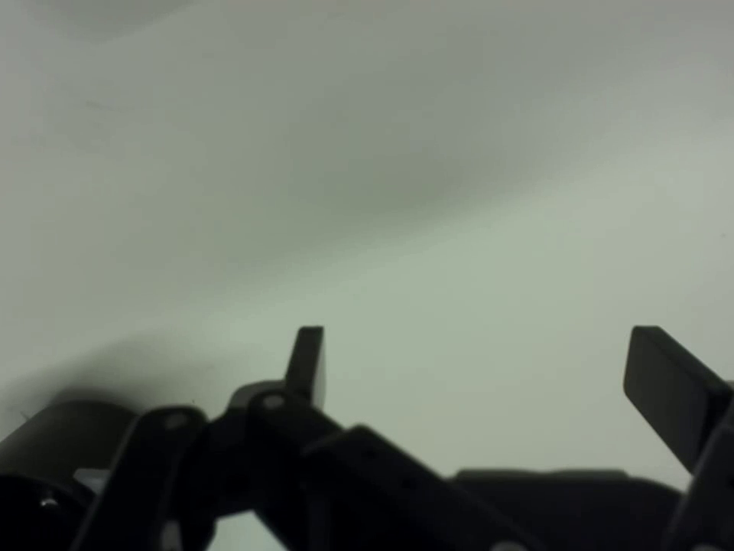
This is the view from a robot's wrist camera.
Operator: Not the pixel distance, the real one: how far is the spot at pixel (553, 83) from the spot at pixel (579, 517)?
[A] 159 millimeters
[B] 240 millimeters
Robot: B
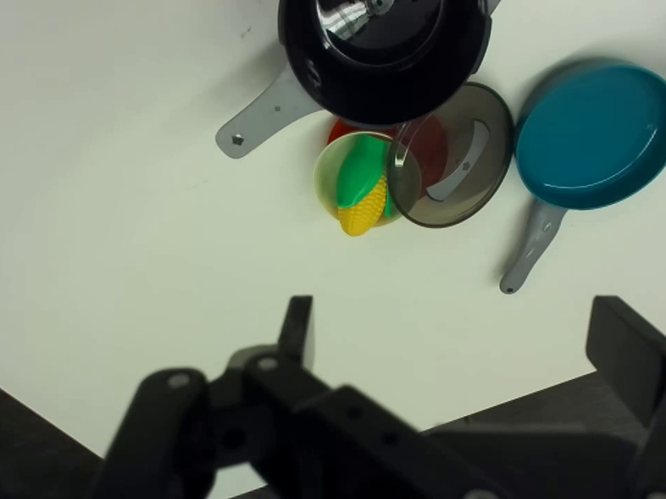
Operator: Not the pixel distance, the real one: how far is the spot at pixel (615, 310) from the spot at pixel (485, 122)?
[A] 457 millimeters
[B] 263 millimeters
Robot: B
